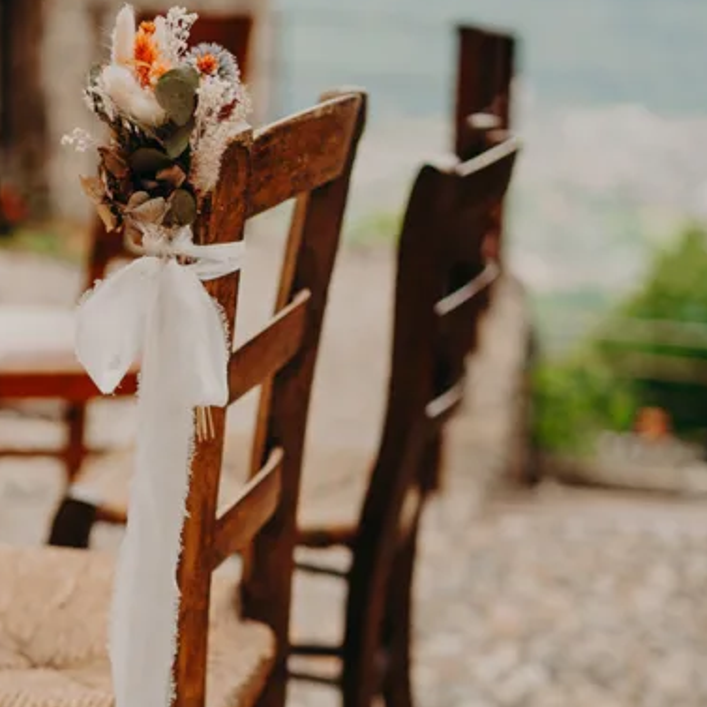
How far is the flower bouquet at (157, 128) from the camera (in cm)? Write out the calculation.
Edges: (194, 15), (105, 225)
Physical size ≈ 18.3 cm
Size in the image = √((194 − 105)² + (225 − 15)²) = 228 px
Focal length ≈ 1630 px
Depth = focal length × physical size / size in the image = 1630 × 18.3 / 228 = 130.8 cm
